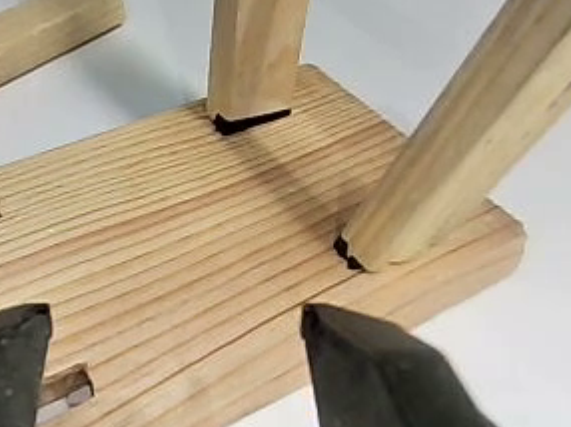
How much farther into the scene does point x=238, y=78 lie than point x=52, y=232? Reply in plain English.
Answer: Point x=238, y=78 is farther by 0.035 m.
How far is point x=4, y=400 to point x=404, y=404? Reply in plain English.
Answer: About 0.052 m apart.
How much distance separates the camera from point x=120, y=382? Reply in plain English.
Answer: Approximately 0.161 m.
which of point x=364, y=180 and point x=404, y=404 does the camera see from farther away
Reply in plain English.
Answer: The farther one is point x=364, y=180.
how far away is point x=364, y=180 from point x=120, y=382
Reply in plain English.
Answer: Best guess: 0.119 m.
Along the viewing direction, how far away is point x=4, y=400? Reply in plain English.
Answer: Approximately 0.076 m.
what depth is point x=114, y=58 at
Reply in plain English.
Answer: It's 0.325 m away.
